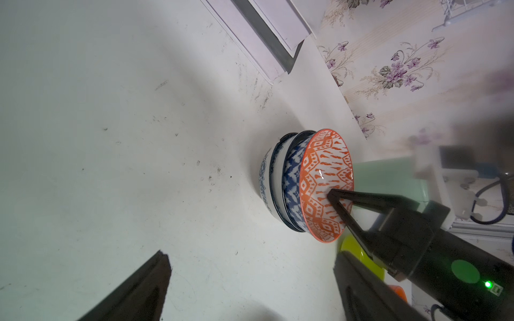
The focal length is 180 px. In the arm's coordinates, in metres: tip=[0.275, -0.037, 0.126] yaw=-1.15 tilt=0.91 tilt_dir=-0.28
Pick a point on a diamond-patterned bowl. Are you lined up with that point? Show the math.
Diamond-patterned bowl: at (325, 164)
Going straight down, the gripper lands at: (179, 227)
Offset right in the image ≈ 0.165 m
Offset up in the image ≈ 0.068 m
Image right, in the arm's axes = (cos(yaw), sin(yaw)) = (cos(-1.15), sin(-1.15)) = (0.408, -0.913)
Image up, in the arm's axes = (-sin(yaw), cos(yaw)) = (0.913, 0.408)
Move = offset right × image right + offset up × image up = 0.165 × (0.408, -0.913) + 0.068 × (0.913, 0.408) = (0.129, -0.123) m
Goal = tip + move = (0.275, -0.037) + (0.129, -0.123) = (0.404, -0.160) m
Length of the move = √(0.129² + (-0.123)²) = 0.178 m
Lined up (within 0.02 m)? 0.178 ≥ 0.02, so no
